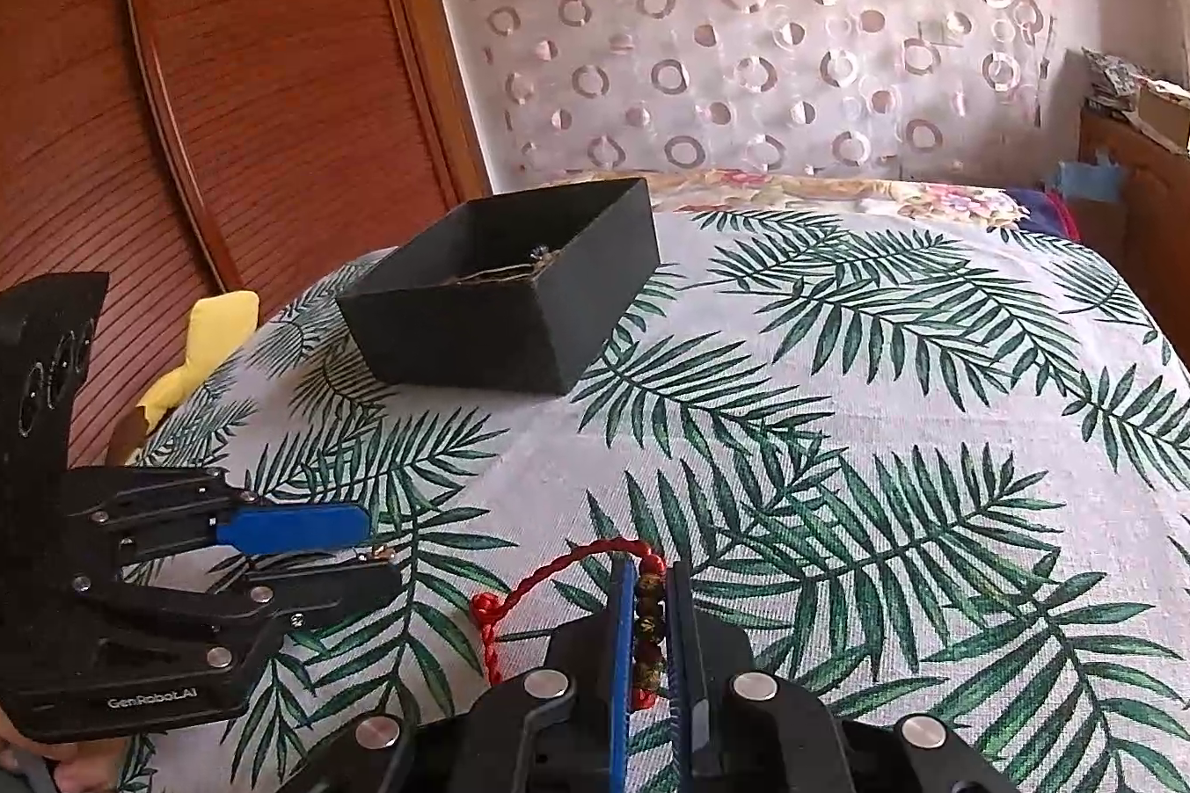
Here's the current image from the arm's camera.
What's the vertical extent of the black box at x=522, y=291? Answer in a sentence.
It's 0.057 metres tall.

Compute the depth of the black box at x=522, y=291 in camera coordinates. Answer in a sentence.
The camera is 0.198 metres from the black box at x=522, y=291.

